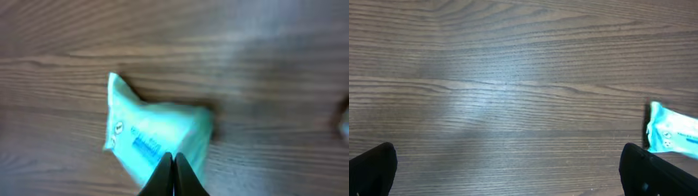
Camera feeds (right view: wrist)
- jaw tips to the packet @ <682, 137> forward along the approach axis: 21 cm
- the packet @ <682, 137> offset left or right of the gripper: Right 30 cm
